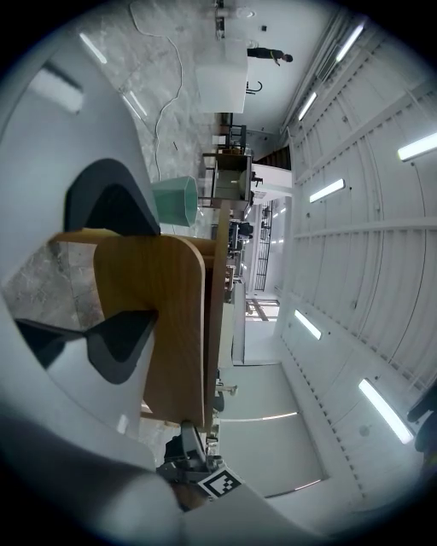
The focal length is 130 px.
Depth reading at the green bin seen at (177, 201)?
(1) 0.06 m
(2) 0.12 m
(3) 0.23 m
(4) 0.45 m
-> 4
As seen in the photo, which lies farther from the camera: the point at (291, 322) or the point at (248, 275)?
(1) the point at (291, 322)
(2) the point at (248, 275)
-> 2
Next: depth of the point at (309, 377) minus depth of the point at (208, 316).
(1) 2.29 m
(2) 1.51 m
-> 1
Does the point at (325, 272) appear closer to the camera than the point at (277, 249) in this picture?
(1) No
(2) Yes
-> 2
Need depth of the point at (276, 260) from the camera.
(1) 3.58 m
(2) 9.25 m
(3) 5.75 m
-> 3
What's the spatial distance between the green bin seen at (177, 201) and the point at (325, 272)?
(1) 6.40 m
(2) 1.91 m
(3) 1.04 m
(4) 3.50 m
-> 4
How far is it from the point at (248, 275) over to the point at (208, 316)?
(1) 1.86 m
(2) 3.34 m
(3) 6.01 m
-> 3
